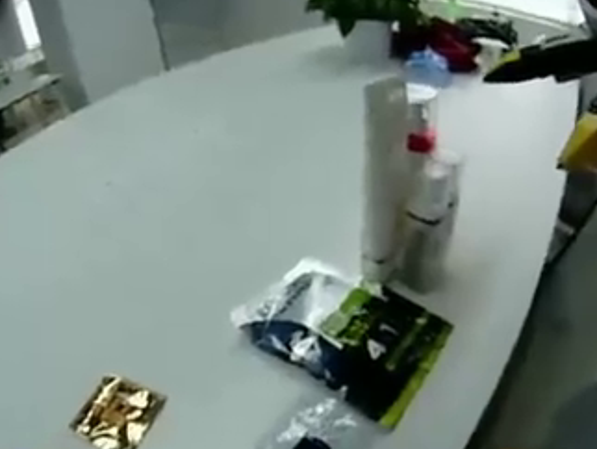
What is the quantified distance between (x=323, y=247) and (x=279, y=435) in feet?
0.668

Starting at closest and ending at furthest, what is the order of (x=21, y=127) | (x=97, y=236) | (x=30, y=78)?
(x=97, y=236)
(x=30, y=78)
(x=21, y=127)

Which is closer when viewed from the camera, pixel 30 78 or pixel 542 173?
pixel 542 173

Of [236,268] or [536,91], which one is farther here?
[536,91]

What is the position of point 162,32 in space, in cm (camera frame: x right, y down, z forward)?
(-117.1, -181.5, 315.7)

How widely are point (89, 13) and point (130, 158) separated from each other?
2.285 metres

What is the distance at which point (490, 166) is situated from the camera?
53.7 cm

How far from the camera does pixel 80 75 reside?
225.6 cm

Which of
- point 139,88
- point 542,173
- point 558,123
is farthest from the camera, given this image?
point 139,88

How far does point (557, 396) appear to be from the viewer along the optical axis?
251mm

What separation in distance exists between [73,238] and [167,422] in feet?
1.045

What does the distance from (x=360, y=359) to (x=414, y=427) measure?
6.9 cm

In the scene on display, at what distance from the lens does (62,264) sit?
1.380 feet

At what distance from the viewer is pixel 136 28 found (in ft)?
8.174

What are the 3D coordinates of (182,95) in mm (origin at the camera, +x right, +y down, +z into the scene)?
(-282, -336, 932)

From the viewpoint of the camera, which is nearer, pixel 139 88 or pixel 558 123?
pixel 558 123

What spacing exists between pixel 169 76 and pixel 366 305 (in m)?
1.076

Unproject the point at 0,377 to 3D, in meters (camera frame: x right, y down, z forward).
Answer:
(-0.295, 0.140, 0.285)

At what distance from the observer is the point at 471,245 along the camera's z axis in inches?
15.49

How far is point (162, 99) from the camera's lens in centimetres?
93.3

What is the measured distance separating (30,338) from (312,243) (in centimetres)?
31.6

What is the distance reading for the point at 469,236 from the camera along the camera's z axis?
1.336 ft

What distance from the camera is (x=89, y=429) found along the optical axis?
0.247m
